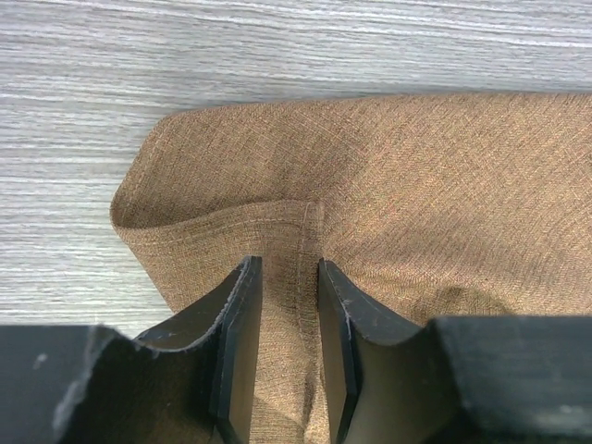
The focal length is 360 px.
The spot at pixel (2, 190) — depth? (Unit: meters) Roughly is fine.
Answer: Depth: 0.17 m.
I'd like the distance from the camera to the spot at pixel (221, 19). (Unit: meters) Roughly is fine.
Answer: 0.17 m from the camera.
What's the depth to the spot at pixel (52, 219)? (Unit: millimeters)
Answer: That's 172 mm.
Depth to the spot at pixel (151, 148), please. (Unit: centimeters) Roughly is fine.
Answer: Depth: 17 cm.
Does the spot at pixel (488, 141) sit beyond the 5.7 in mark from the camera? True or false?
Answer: True
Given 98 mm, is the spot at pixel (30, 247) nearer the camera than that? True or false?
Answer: False
